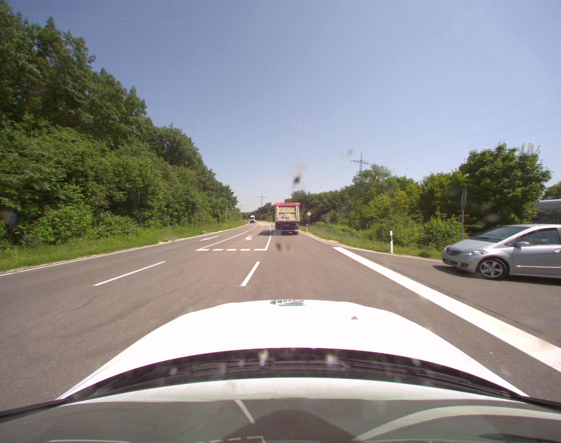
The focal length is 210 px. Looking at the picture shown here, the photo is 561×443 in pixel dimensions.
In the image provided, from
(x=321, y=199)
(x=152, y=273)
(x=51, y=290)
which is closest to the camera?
(x=51, y=290)

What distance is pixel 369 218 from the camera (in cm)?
2194

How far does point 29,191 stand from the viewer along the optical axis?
11.2 meters

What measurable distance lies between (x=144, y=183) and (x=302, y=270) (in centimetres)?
2028

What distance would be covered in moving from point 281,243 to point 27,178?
45.6 ft

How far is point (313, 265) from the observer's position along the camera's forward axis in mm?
7245

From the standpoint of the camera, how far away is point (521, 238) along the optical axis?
558cm

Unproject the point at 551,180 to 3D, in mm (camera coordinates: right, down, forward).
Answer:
(19202, -2842, 15108)

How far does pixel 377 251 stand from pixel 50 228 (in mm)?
18874

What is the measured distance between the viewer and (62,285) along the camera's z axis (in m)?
5.23

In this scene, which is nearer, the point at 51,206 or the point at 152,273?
the point at 152,273

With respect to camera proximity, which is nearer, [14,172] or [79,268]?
[79,268]

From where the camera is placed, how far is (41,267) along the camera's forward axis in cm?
748

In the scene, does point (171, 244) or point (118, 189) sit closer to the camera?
point (171, 244)

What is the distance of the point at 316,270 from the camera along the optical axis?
652 cm

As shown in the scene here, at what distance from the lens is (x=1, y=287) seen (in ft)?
17.0

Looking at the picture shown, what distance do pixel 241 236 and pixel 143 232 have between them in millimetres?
8826

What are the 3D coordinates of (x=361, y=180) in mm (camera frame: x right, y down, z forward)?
(12437, -6402, 33985)

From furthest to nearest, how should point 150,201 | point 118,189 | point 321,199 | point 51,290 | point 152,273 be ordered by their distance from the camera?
point 321,199 → point 150,201 → point 118,189 → point 152,273 → point 51,290

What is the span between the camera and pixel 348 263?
761 centimetres

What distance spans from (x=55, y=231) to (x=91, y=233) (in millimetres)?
2410

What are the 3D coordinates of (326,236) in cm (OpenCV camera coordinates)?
(379, 143, 1876)

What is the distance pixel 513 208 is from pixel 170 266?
22424 mm
